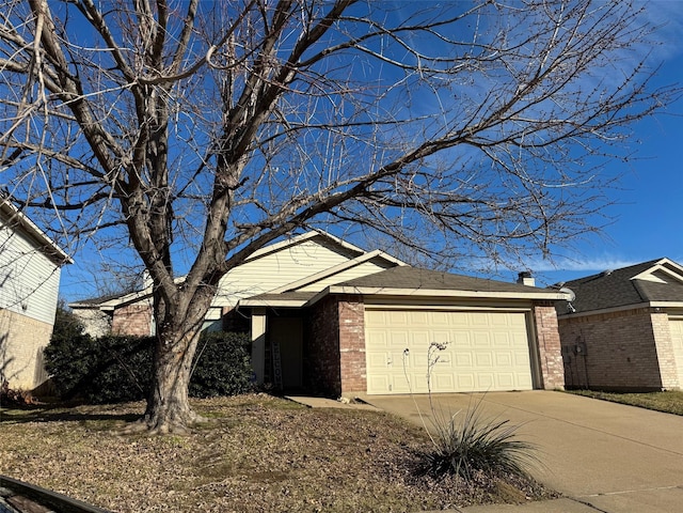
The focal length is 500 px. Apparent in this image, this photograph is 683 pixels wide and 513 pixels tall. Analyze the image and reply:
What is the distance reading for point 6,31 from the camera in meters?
4.99

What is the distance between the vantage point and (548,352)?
13.4 meters

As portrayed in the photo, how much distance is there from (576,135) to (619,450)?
4310 mm

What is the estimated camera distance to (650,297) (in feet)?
50.8

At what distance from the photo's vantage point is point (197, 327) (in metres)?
7.56

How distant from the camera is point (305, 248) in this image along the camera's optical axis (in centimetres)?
1830

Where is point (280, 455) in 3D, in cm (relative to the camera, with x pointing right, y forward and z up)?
(-74, 604, -240)

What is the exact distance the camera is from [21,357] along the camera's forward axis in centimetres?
1572

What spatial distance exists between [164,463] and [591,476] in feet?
15.9

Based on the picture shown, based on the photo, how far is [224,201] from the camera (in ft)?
25.1

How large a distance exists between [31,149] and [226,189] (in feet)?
10.7

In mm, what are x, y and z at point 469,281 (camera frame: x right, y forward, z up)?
(3677, 14453, -723)

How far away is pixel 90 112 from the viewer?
616 centimetres

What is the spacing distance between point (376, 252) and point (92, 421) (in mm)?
10698

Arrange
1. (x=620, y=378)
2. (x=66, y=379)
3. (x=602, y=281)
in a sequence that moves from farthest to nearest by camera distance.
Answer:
(x=602, y=281) → (x=620, y=378) → (x=66, y=379)

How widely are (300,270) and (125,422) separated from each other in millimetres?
10354

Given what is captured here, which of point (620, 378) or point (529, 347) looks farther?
point (620, 378)

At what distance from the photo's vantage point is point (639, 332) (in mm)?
15555

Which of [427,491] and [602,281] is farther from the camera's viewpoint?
[602,281]

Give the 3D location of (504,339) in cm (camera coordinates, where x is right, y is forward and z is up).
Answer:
(439, 1353, -223)

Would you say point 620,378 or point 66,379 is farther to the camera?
point 620,378

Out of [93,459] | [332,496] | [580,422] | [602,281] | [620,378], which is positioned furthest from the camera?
[602,281]

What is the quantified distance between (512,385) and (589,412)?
10.6ft
